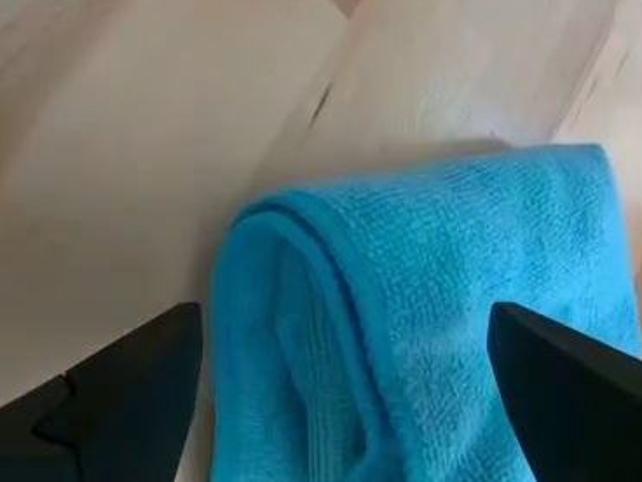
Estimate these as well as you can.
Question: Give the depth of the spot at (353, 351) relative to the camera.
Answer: The depth is 4.1 in.

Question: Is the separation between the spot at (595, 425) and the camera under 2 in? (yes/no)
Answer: no

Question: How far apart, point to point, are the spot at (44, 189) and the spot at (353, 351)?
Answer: Just about 2.5 in.

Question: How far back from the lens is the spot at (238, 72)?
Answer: I'd estimate 4.6 in.

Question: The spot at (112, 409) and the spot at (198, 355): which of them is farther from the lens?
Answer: The spot at (198, 355), by depth.

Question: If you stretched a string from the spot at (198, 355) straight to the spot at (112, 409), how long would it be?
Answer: Looks like 1.6 in.

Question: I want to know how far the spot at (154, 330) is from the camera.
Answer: About 3.5 in.

